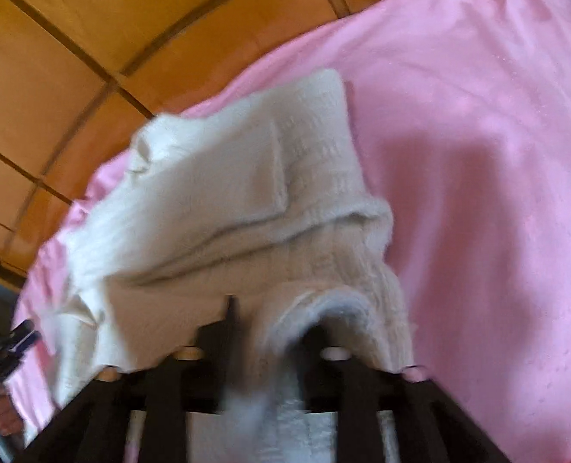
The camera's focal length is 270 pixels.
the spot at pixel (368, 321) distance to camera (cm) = 10.5
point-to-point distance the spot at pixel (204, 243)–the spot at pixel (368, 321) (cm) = 13.7
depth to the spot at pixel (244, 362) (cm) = 9.3
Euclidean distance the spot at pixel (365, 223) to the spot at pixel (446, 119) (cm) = 11.9
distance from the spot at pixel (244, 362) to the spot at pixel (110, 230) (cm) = 27.6
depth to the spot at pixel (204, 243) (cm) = 19.8
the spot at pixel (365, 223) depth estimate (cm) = 15.2
